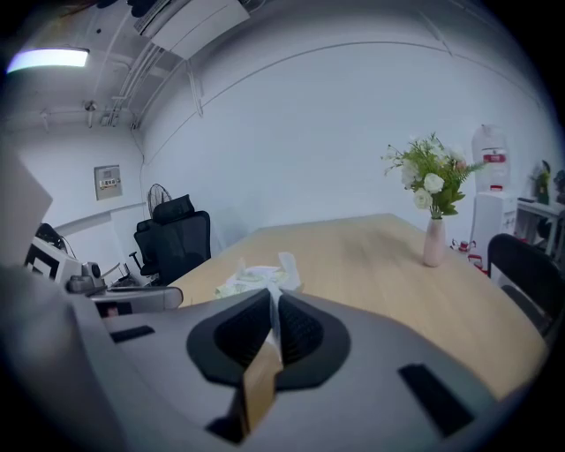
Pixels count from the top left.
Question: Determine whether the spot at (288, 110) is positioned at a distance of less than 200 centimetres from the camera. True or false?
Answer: True.

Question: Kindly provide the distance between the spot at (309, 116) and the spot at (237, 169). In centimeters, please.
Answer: Around 69.6 centimetres.

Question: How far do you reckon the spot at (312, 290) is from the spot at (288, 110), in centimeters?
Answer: That's roughly 111.5 centimetres.

